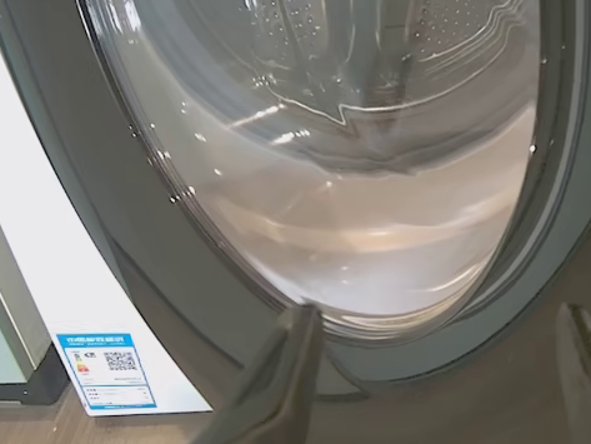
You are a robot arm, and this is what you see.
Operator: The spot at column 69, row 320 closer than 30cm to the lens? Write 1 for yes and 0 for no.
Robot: 0
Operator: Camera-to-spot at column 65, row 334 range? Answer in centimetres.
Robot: 61.7
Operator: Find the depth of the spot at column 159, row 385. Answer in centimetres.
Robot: 65.0
